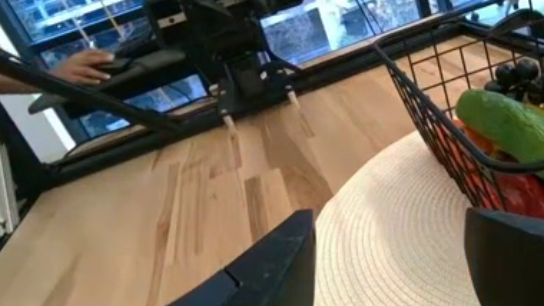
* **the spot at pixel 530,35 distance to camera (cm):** 62.7
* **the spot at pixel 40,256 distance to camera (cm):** 57.1
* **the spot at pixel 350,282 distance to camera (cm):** 33.0
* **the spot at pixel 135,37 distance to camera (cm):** 118.4
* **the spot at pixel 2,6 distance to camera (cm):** 348.3
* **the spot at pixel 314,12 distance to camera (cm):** 367.0
